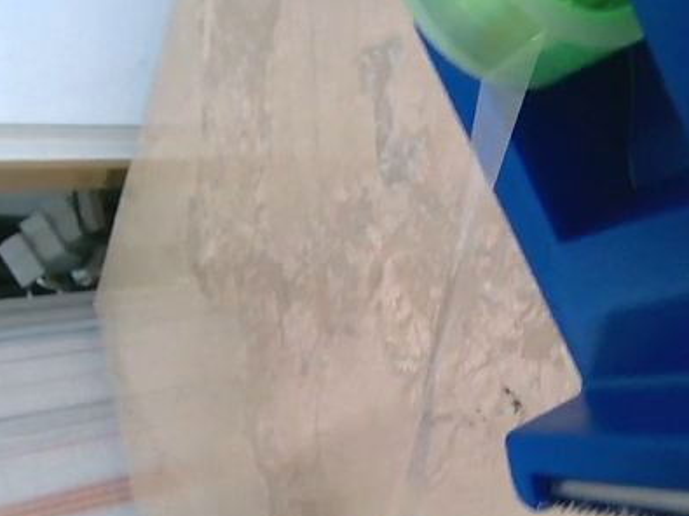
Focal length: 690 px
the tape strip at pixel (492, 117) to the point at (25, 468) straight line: 88.7 centimeters.
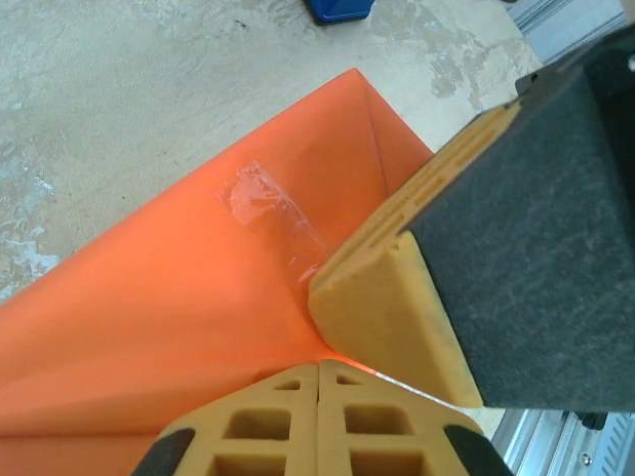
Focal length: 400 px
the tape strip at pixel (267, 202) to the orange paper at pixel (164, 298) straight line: 3.2 centimeters.
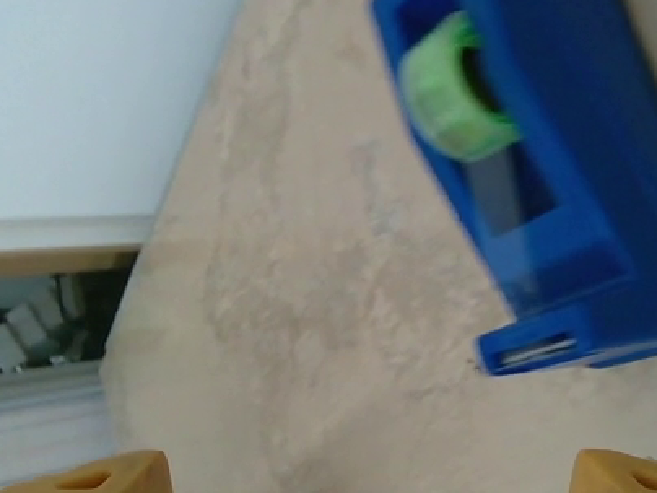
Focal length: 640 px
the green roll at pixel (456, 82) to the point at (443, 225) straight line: 12.9 centimeters.
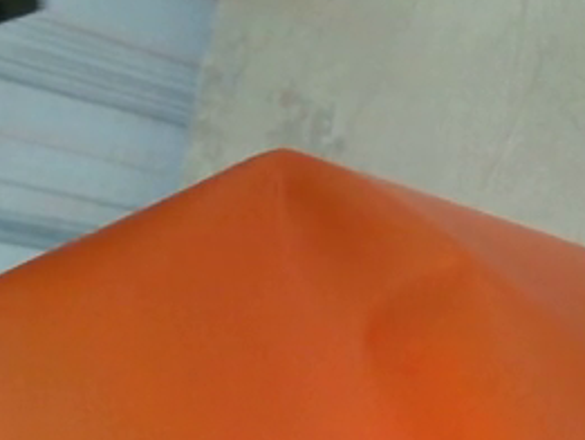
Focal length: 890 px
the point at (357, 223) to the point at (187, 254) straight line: 2.5 centimeters.
